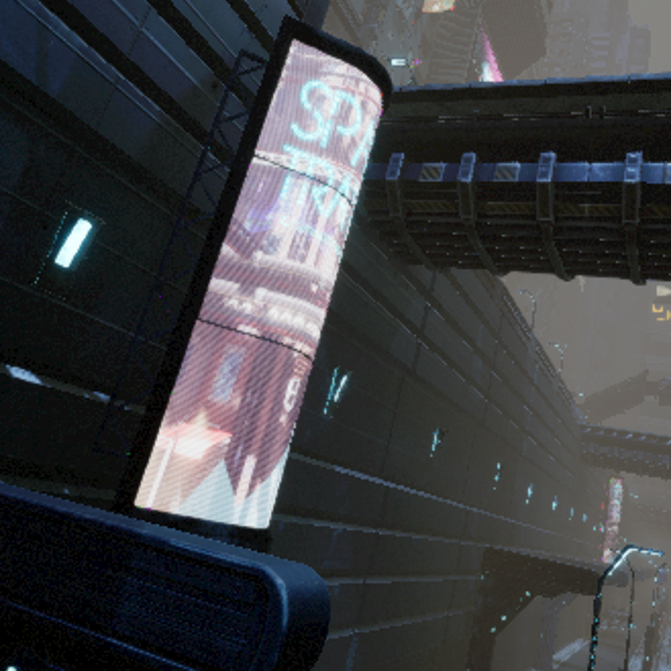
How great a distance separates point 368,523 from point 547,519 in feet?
66.2

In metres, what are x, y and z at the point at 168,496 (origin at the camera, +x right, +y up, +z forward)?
(-2.01, -1.97, 8.79)

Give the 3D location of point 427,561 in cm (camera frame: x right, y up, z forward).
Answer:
(236, -553, 1651)

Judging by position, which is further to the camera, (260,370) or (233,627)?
(260,370)

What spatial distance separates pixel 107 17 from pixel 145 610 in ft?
18.3

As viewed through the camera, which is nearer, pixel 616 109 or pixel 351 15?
pixel 616 109

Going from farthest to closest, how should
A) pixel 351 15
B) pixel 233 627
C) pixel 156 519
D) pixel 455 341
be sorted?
pixel 351 15
pixel 455 341
pixel 156 519
pixel 233 627

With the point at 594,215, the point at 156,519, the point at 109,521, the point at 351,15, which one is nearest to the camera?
the point at 109,521

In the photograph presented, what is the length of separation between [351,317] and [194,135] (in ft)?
15.4

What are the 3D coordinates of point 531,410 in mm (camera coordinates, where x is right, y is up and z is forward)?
(7914, -2981, 25615)

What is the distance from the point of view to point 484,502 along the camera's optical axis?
69.6 feet

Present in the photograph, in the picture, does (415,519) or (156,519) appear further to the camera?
(415,519)

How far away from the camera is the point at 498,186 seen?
10427 mm

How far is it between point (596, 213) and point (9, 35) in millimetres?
7850

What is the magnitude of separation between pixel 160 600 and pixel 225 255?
5.35 metres

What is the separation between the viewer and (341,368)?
12.2 m

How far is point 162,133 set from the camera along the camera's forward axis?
7.63m

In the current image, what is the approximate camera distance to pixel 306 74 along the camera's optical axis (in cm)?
985

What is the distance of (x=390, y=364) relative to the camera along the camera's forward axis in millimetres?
14001

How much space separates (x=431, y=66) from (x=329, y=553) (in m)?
43.0

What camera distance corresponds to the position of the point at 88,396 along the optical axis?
731 cm

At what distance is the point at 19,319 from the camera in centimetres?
676

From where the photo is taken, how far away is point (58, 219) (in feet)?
22.8
